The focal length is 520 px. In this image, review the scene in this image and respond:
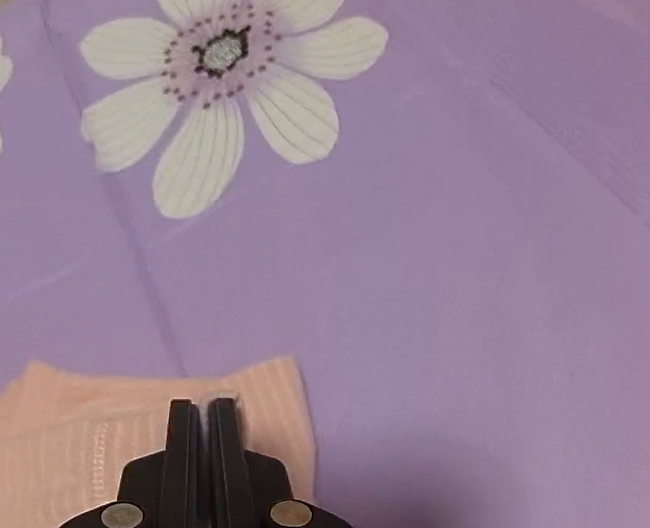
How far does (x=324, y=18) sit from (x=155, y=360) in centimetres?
27.6

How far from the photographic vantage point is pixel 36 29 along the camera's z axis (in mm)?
372

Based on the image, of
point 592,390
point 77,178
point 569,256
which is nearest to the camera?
point 592,390

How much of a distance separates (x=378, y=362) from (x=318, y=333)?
31 mm

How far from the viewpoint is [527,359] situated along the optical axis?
213mm

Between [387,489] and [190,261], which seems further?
[190,261]

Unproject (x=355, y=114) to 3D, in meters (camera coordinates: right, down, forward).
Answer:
(0.021, -0.090, 0.308)

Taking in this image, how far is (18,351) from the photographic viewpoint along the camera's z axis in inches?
9.33

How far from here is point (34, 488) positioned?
18.1 centimetres

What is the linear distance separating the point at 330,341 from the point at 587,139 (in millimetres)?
212

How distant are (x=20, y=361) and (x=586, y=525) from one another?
0.908 feet

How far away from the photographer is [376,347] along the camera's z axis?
0.223m

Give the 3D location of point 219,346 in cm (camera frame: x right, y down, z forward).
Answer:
(-4.8, 3.8, 23.2)

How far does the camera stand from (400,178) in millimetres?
278

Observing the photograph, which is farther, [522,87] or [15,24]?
[15,24]

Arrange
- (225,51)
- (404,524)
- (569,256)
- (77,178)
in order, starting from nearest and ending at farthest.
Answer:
1. (404,524)
2. (569,256)
3. (77,178)
4. (225,51)

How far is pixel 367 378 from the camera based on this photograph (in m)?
0.215

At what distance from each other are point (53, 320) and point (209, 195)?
0.113 m

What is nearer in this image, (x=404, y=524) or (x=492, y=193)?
(x=404, y=524)

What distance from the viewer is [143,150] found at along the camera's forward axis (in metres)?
0.317

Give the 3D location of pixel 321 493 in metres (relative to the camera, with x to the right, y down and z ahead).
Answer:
(0.002, 0.087, 0.186)

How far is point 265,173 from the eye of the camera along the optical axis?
11.45 inches

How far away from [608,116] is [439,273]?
192 millimetres
